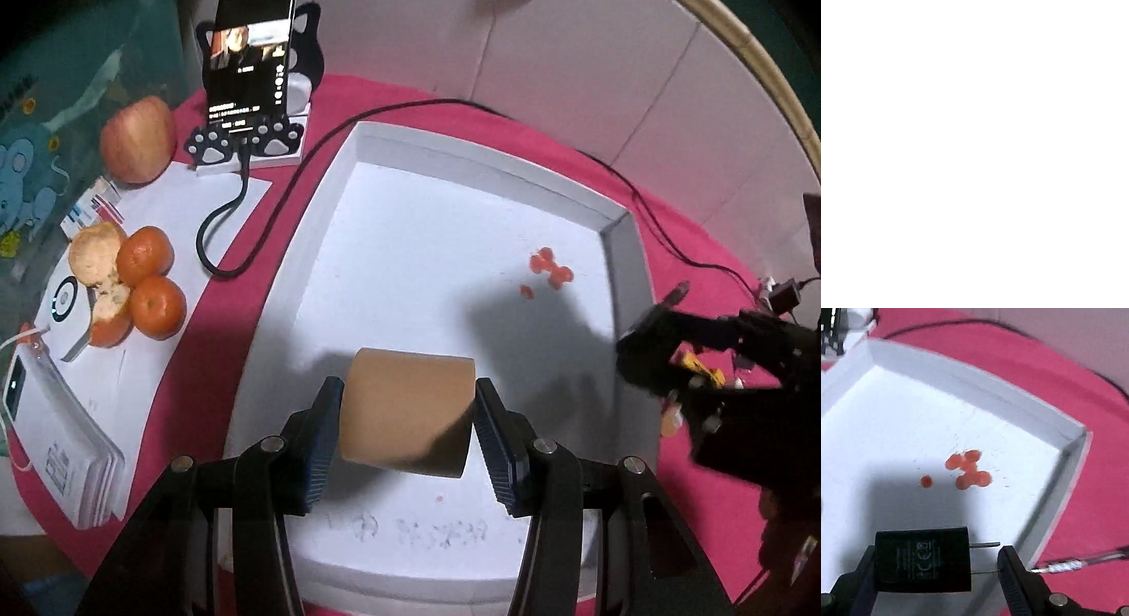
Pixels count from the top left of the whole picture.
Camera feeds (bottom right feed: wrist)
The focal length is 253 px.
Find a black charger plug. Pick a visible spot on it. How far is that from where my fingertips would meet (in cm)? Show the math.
Where the fingertips would meet: pixel (942, 554), depth ≈ 12.9 cm
Black charger plug: pixel (922, 560), depth ≈ 10.2 cm
Forward = object depth - fingertip depth = 10.2 - 12.9 = -2.7 cm
Right of the fingertips ≈ -0.8 cm
Down from the fingertips ≈ -0.5 cm
Distance = √(forward² + right² + down²) = √((-2.7)² + (-0.8)² + (-0.5)²) = 2.9 cm
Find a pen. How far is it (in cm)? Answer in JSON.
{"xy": [1107, 556], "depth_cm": 16.5}
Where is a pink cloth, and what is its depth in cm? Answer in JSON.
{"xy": [1127, 495], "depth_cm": 18.4}
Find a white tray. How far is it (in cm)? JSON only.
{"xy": [1074, 470], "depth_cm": 16.1}
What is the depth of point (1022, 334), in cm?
27.3
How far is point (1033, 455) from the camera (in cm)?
21.0
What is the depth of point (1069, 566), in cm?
16.4
